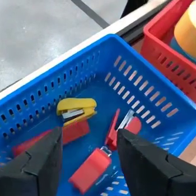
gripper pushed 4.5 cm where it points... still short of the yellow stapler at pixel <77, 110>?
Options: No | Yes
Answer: Yes
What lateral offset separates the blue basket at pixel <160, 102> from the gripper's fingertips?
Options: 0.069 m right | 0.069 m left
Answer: 0.069 m right
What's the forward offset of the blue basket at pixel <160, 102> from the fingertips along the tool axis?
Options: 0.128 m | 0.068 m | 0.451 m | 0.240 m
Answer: 0.068 m
